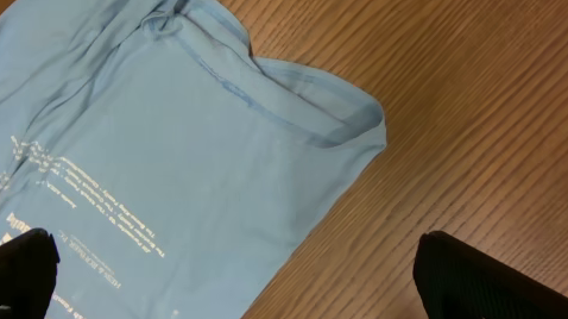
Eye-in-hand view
depth from camera for the T-shirt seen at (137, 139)
Measure in m. Answer in JSON.

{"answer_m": 0.408}

Looking at the image, how far left or right of the fingertips is the T-shirt, in m? Answer in JSON. Use signs: + is right.

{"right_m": -0.106}

